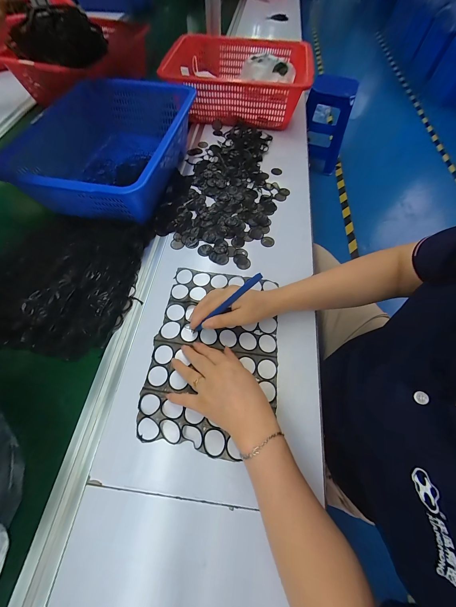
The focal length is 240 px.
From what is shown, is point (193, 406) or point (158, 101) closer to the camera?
point (193, 406)

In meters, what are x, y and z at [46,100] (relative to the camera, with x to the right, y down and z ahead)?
(-0.534, -0.598, 0.692)

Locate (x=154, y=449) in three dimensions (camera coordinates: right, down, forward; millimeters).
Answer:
(-110, 219, 353)

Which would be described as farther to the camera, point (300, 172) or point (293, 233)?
point (300, 172)

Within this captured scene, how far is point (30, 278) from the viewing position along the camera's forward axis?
1.401 feet

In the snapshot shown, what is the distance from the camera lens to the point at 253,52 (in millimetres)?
693

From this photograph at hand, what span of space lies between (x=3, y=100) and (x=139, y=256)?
1.028 m

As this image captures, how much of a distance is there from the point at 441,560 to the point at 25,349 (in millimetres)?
533

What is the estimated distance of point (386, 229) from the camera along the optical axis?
1533 mm

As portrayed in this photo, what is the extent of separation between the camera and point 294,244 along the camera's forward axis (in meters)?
0.492

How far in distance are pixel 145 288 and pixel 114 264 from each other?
0.271 ft

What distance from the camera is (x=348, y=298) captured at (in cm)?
37.7

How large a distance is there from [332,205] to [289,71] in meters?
1.096

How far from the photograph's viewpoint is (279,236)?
0.497m

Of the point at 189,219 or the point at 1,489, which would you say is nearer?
the point at 1,489

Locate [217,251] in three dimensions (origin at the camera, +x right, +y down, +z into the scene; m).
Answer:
(-0.020, -0.105, 0.473)

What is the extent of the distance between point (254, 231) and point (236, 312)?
0.228 metres

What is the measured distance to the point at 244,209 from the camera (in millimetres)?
530

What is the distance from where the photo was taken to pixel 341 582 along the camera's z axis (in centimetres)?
21.1

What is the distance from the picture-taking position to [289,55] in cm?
68.8

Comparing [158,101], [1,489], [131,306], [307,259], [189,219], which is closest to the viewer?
[1,489]

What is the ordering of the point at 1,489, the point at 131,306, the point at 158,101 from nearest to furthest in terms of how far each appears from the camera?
1. the point at 1,489
2. the point at 131,306
3. the point at 158,101

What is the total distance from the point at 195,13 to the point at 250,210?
6.127 ft
